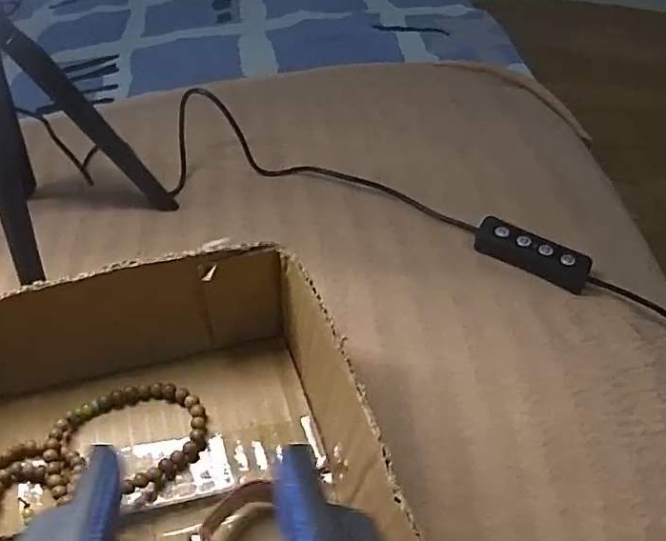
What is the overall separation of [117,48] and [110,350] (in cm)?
45.4

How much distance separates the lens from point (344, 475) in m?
0.219

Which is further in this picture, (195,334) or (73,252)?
(73,252)

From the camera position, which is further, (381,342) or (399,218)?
(399,218)

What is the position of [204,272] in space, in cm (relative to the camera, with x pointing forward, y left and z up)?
(25.0, 5.6, -0.1)

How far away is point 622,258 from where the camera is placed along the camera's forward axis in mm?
336

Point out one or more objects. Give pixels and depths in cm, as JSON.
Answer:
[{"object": "floor", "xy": [656, 98], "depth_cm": 115.9}, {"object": "tan ribbed bedcover", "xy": [546, 402], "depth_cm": 26.5}, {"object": "shallow brown cardboard box", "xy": [327, 344], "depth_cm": 22.2}]

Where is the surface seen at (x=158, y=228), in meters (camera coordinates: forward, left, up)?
(0.358, 0.109, 0.028)

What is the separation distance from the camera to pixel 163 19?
641 mm

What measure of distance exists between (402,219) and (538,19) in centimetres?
136.6

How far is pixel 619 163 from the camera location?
3.207 feet

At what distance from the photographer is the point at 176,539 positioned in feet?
0.700

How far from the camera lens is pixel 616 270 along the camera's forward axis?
1.076 feet

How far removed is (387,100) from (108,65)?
0.995 feet

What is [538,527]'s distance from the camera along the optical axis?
0.222 meters

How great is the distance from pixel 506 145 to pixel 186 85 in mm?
286

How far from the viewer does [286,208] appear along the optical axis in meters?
0.365

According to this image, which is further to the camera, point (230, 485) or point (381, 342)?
point (381, 342)
